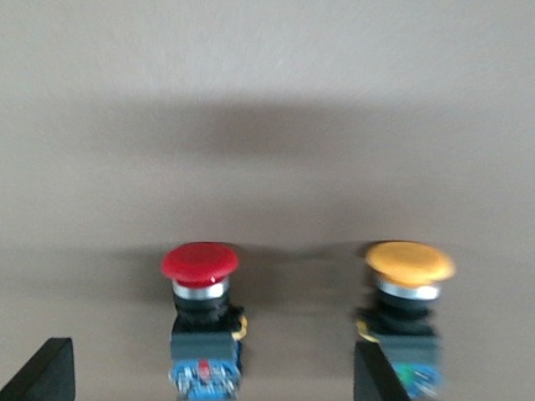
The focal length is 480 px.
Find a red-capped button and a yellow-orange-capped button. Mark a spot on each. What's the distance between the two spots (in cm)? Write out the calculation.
Red-capped button: pixel (199, 263), depth ≈ 24.4 cm
Yellow-orange-capped button: pixel (410, 265), depth ≈ 23.8 cm
Gap in the image plane ≈ 10.6 cm
Depth gap = 24.4 − 23.8 = 0.6 cm
Straight-line distance = √(gap in the image plane² + depth gap²) = √(10.6² + 0.6²) = 10.6 cm
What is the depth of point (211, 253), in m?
0.253
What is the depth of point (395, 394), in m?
0.117
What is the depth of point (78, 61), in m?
0.249
